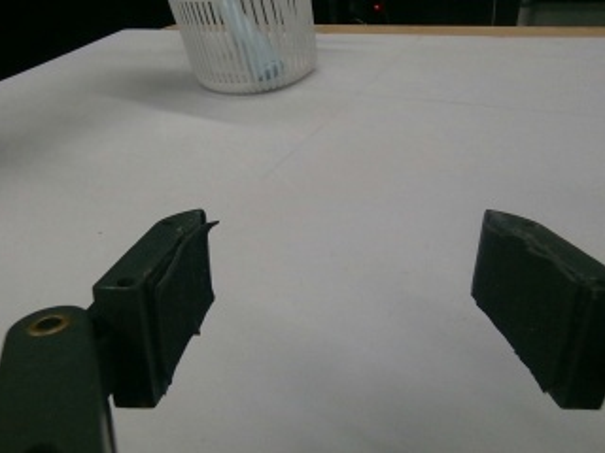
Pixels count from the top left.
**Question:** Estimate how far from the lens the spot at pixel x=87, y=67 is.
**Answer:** about 0.530 meters

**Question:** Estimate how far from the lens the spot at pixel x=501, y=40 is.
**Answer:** about 0.382 meters

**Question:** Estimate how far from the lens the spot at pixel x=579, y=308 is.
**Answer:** about 0.069 meters

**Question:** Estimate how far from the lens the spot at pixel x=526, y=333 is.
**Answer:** about 0.084 meters

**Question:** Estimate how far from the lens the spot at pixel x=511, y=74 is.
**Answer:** about 0.320 meters

